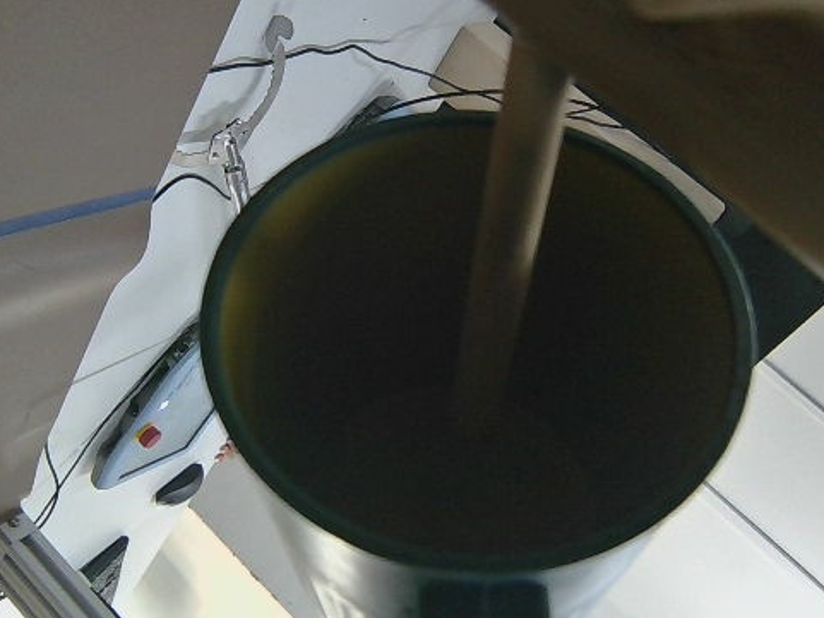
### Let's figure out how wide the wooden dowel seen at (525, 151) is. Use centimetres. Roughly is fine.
Approximately 1 centimetre

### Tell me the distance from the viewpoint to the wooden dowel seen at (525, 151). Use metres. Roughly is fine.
Approximately 0.12 metres

